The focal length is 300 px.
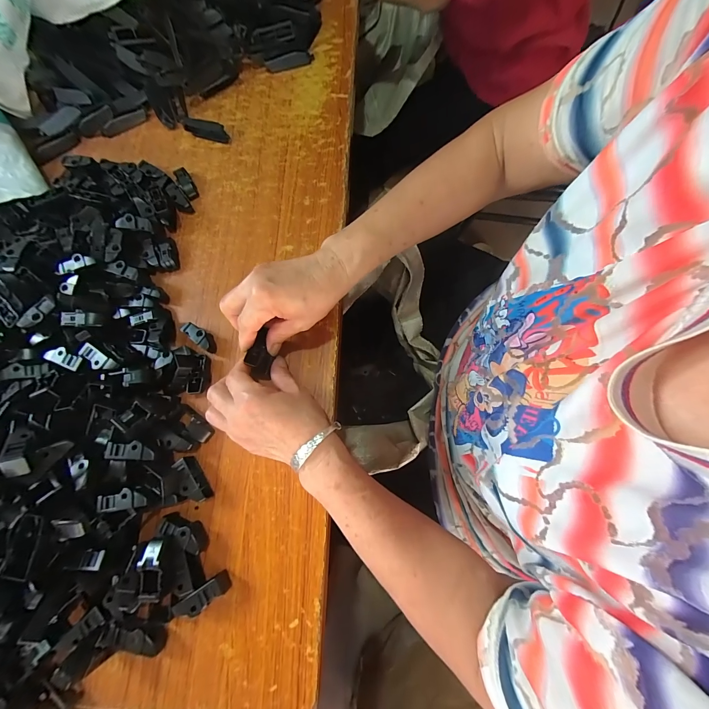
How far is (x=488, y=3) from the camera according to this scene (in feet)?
1.371

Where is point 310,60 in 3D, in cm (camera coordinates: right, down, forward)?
(-6.7, -44.7, 46.3)

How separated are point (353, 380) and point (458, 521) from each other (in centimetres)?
27.1

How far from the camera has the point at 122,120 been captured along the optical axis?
0.450 m

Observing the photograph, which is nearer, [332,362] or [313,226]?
[332,362]

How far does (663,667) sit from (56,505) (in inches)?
17.06

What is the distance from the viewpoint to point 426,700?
0.507m

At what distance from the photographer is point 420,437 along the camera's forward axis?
42.1 centimetres

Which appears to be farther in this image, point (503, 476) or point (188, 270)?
point (188, 270)

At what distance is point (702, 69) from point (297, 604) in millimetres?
475

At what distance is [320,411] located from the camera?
301 mm

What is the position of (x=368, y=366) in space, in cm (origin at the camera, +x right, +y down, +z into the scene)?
(2.6, 2.2, 56.1)

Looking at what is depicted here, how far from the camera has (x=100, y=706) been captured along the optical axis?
286 millimetres

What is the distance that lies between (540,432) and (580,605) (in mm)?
97

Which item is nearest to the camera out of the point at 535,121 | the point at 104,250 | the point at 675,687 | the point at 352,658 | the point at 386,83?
the point at 675,687

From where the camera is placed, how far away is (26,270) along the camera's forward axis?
1.137 ft

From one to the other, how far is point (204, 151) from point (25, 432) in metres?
0.415

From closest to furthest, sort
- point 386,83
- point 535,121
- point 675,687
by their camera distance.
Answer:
1. point 675,687
2. point 535,121
3. point 386,83

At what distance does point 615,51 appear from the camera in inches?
7.74

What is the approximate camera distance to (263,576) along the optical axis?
307 mm

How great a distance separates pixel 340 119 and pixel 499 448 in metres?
0.481

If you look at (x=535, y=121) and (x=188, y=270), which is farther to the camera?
(x=188, y=270)

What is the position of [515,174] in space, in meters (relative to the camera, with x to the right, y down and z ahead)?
(0.160, -0.178, 0.301)
